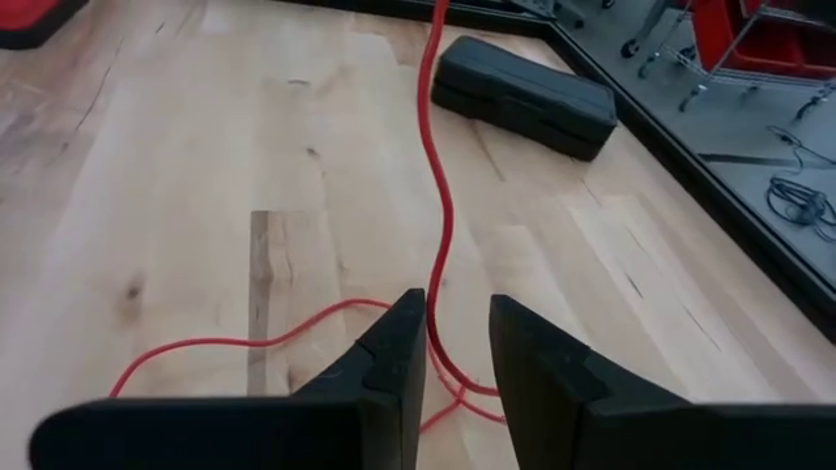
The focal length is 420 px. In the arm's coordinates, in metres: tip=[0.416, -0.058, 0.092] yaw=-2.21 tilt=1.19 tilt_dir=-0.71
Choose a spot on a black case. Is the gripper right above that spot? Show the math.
Black case: pixel (544, 103)
Spot straight below the gripper: (401, 450)
Gap right in the image ≈ 0.101 m
Gap up in the image ≈ 0.262 m
Image right, in the arm's axes = (cos(yaw), sin(yaw)) = (cos(-2.21), sin(-2.21)) = (-0.597, -0.803)
Image up, in the arm's axes = (-sin(yaw), cos(yaw)) = (0.803, -0.597)
Move = gap right × image right + gap up × image up = 0.101 × (-0.597, -0.803) + 0.262 × (0.803, -0.597) = (0.150, -0.238) m
New position = tip + move = (0.416, -0.058) + (0.150, -0.238) = (0.566, -0.296) m
Distance to move = √(0.150² + (-0.238)²) = 0.281 m
Lined up (within 0.02 m)? 0.281 ≥ 0.02, so no
